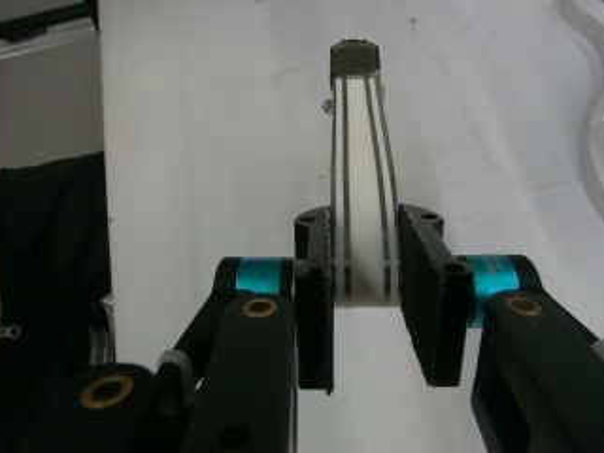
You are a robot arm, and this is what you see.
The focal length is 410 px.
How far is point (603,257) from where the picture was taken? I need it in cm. 22.4 cm
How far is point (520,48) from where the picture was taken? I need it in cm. 29.0 cm
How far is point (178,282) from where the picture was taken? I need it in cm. 26.6 cm
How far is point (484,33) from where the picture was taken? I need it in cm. 30.2 cm
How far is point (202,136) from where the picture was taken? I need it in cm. 30.9 cm
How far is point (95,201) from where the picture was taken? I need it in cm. 43.5 cm
